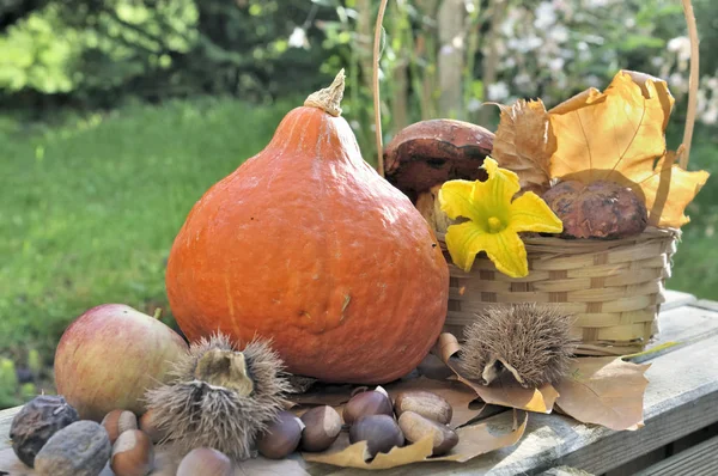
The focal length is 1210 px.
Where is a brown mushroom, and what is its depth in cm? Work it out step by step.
Pixel: (436, 162)
Edges: (400, 189), (482, 127)
Size in the image = sqrt((482 - 400)^2 + (189 - 127)^2) = 103 px
Real size: about 7.5 cm
Depth = focal length * real size / size in the image = 1210 * 7.5 / 103 = 88.1 cm
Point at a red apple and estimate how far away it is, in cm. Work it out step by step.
Pixel: (114, 359)
Edges: (58, 389), (171, 329)
Size in the image = sqrt((171 - 58)^2 + (389 - 329)^2) = 128 px
Real size: about 7.7 cm
Depth = focal length * real size / size in the image = 1210 * 7.7 / 128 = 72.8 cm
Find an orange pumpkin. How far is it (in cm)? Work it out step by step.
Pixel: (312, 257)
Edges: (217, 183), (430, 348)
Size in the image = sqrt((430 - 217)^2 + (348 - 183)^2) = 269 px
Real size: about 17.1 cm
Depth = focal length * real size / size in the image = 1210 * 17.1 / 269 = 76.9 cm
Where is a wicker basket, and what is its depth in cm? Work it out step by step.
Pixel: (578, 286)
Edges: (449, 291), (664, 281)
Size in the image = sqrt((664 - 449)^2 + (291 - 281)^2) = 215 px
Real size: about 15.1 cm
Depth = focal length * real size / size in the image = 1210 * 15.1 / 215 = 85.0 cm
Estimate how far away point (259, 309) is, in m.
0.757
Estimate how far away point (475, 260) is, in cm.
86.0
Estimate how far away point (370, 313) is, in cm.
76.5
